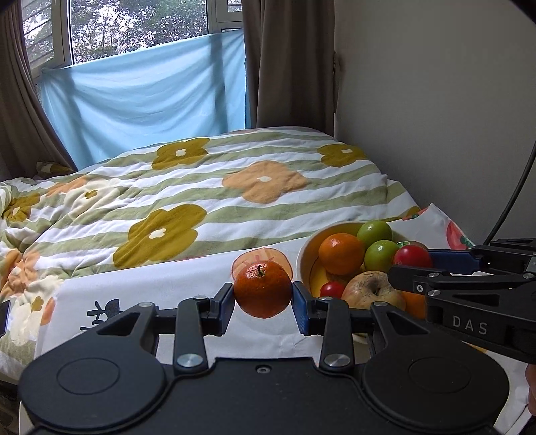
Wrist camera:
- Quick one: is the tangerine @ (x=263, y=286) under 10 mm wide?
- no
